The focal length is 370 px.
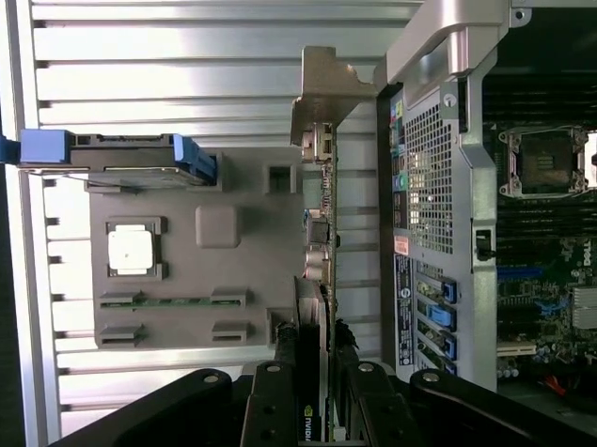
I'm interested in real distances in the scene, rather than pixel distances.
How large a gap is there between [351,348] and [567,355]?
399 mm

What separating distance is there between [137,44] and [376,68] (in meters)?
0.25

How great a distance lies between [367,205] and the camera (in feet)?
1.31

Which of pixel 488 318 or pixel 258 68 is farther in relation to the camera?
pixel 258 68

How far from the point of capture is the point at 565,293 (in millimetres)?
399

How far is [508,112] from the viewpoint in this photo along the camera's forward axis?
1.265 feet

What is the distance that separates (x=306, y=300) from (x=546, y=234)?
1.192 feet

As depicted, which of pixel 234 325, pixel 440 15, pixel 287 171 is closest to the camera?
pixel 440 15

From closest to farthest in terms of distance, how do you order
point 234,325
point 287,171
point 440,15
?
point 440,15, point 287,171, point 234,325

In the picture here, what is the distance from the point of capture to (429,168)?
0.30m

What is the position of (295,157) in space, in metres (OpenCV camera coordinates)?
(-0.003, -0.069, 0.389)

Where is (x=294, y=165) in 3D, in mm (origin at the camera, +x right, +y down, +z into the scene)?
(-3, -54, 349)

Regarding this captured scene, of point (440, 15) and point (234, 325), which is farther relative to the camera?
point (234, 325)

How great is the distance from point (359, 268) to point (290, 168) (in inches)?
5.30

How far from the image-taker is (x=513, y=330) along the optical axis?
39.6cm

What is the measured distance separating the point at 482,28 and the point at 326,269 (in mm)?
195

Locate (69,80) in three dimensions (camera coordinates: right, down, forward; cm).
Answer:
(-23.7, -14.8, 37.8)

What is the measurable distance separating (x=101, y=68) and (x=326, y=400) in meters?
0.40

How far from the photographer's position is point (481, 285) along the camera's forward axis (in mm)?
236

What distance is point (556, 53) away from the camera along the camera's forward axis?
0.33m

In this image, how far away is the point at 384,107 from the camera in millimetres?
378

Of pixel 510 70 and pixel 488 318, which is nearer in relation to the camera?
pixel 488 318

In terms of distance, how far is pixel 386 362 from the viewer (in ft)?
1.29
